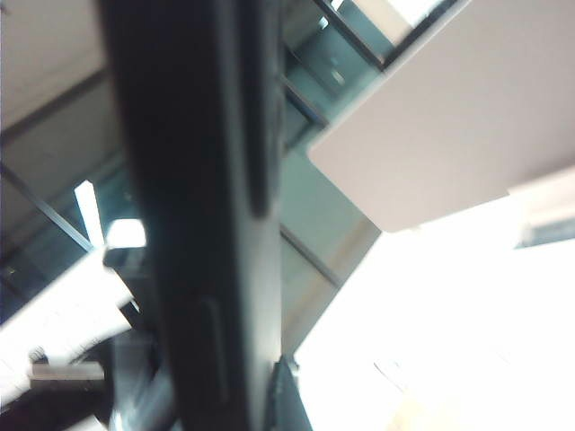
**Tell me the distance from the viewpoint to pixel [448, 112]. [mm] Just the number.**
699

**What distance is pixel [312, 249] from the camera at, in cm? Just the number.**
339.4

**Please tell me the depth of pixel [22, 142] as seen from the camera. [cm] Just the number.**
268.4

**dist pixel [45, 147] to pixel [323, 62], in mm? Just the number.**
2399

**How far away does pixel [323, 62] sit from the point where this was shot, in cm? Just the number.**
377.8

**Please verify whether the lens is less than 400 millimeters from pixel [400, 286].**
No.

